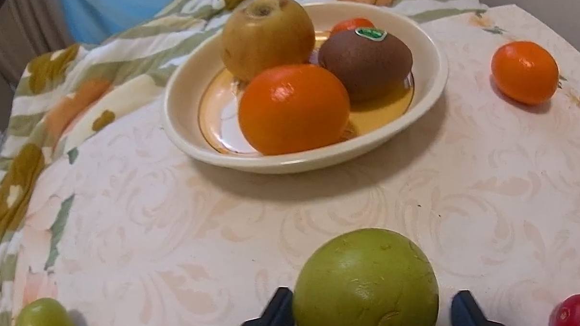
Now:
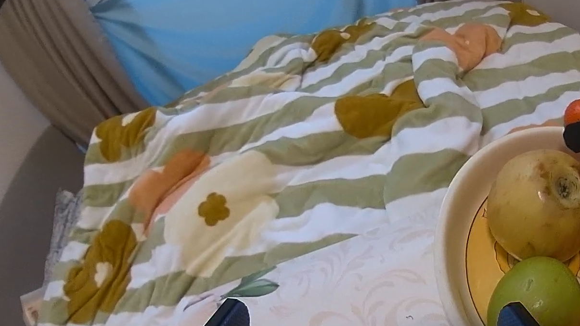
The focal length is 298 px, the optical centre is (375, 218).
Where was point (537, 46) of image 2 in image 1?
[427, 3]
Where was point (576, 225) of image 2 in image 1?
[263, 29]
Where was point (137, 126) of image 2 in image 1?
[62, 60]
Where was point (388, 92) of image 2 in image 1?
hidden
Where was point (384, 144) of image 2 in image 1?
hidden
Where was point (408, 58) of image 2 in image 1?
hidden
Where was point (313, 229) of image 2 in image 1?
hidden
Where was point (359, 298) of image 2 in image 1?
[139, 123]
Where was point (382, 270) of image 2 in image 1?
[160, 104]
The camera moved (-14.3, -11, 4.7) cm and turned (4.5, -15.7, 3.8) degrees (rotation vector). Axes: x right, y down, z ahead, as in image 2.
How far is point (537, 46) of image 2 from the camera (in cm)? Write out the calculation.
In image 1: (427, 3)
Lens distortion: too large to triangulate
Estimated depth ≈ 60.5 cm
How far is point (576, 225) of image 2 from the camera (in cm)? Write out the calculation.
In image 1: (263, 29)
Lens distortion: too large to triangulate
Estimated depth ≈ 13.2 cm
